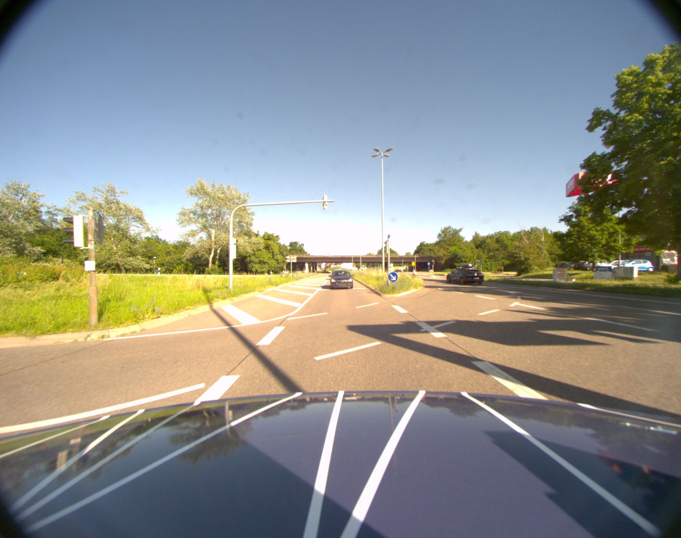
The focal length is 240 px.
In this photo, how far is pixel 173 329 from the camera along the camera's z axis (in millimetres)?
7076

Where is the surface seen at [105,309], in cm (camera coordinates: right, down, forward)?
(-710, 114, 718)

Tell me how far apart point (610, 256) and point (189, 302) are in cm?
3978

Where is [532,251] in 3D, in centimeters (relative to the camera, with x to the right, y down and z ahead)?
(3022, -322, 3800)

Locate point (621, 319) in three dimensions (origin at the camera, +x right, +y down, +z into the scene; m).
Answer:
(8.66, 1.48, 7.39)

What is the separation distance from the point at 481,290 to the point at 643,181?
17171mm

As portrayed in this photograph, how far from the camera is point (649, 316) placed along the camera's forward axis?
7881mm

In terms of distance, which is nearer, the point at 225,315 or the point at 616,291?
the point at 225,315

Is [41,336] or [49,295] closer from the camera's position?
[41,336]

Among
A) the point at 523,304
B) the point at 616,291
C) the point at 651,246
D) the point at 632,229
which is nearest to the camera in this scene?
the point at 523,304

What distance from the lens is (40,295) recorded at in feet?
32.5

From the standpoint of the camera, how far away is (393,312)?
862 cm

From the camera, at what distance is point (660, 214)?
640 inches

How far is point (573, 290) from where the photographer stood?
18.4m

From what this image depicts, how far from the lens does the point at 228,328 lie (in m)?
7.04

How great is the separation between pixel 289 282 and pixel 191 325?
19383mm

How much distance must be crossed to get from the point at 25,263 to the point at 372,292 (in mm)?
36625

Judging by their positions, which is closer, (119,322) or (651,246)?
(119,322)

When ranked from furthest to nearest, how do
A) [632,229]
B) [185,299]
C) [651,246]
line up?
[632,229]
[651,246]
[185,299]

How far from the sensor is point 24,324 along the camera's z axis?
625 centimetres

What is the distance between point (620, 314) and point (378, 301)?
332 inches

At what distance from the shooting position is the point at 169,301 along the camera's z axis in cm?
1033

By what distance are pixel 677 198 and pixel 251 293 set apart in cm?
2650
